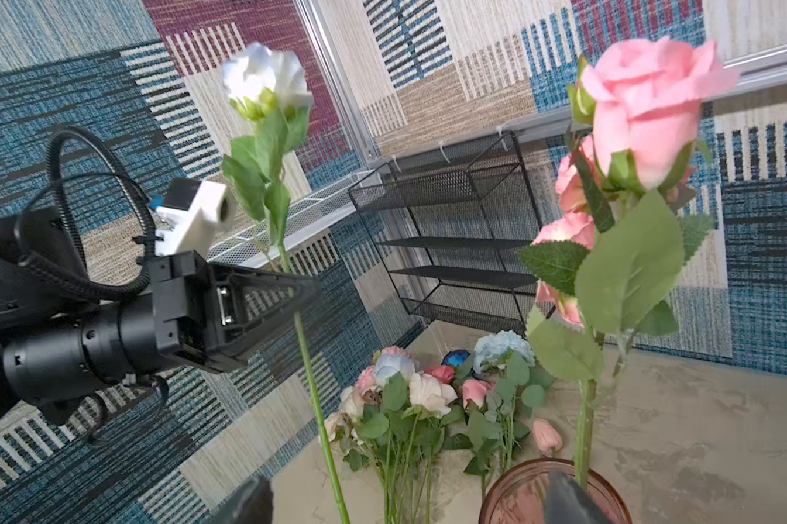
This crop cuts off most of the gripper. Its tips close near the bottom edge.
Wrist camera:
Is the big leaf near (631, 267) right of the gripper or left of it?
It's right for the big leaf near (631, 267).
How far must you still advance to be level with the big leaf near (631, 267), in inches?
About 4.8 inches along the axis.
